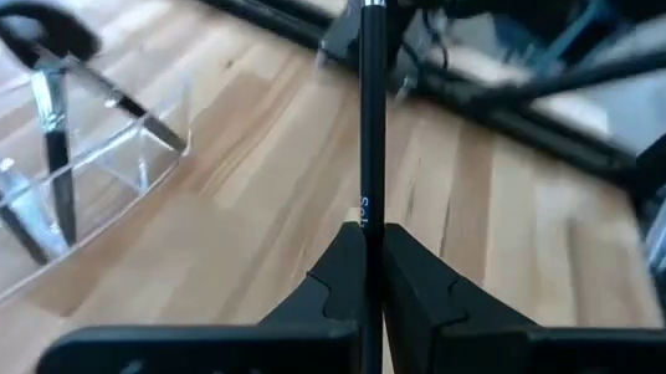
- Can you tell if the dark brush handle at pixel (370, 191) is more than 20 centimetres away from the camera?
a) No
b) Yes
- a) No
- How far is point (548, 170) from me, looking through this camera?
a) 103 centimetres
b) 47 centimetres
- b) 47 centimetres
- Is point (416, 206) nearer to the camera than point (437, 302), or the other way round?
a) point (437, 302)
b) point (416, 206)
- a) point (437, 302)
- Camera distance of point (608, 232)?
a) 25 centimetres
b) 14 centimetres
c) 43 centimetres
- c) 43 centimetres
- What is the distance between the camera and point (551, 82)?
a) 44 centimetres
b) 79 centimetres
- a) 44 centimetres
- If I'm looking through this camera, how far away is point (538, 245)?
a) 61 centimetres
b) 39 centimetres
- b) 39 centimetres
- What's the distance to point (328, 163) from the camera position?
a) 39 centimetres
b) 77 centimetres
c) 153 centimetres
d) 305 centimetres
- a) 39 centimetres
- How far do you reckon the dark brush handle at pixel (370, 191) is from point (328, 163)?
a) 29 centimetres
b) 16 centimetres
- a) 29 centimetres
